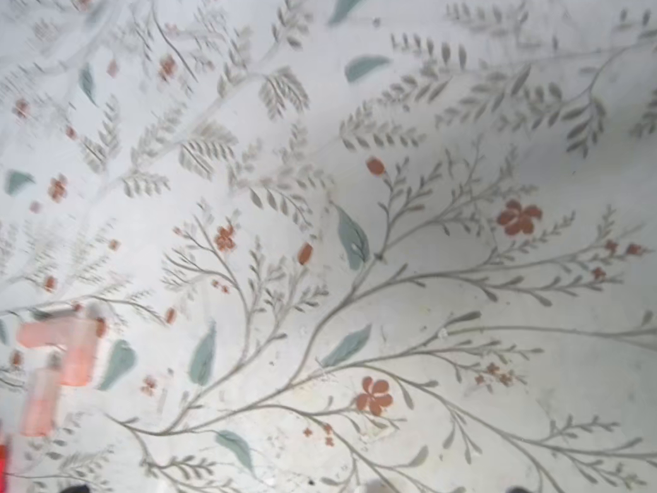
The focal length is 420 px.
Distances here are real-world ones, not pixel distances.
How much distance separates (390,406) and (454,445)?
28 mm

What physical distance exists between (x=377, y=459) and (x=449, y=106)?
0.146 m

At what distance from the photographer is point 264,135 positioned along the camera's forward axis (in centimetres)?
22.5

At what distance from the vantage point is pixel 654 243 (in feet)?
0.522

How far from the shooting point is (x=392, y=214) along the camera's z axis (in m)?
0.193

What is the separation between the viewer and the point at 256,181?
0.221m

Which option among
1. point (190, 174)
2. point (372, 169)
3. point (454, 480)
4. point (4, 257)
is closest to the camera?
point (454, 480)

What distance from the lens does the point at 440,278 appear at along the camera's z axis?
0.594ft

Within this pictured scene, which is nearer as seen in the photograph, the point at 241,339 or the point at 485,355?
the point at 485,355

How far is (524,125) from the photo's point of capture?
182mm

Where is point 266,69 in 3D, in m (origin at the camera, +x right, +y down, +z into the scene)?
(-0.034, -0.089, 0.232)

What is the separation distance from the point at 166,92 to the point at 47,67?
4.78 inches

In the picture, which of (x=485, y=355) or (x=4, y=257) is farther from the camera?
(x=4, y=257)

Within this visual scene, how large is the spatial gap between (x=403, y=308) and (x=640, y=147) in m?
0.102

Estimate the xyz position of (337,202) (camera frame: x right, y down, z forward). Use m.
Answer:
(0.003, -0.019, 0.204)

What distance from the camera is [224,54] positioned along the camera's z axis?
0.802ft

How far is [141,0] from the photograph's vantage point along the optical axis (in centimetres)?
27.8

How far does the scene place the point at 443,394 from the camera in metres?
0.172

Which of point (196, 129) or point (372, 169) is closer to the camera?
point (372, 169)

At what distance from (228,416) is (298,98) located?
0.507 ft

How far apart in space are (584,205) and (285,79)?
0.488 ft

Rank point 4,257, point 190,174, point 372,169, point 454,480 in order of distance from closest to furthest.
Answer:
point 454,480, point 372,169, point 190,174, point 4,257

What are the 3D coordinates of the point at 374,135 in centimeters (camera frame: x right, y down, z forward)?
(2.1, -4.8, 20.4)
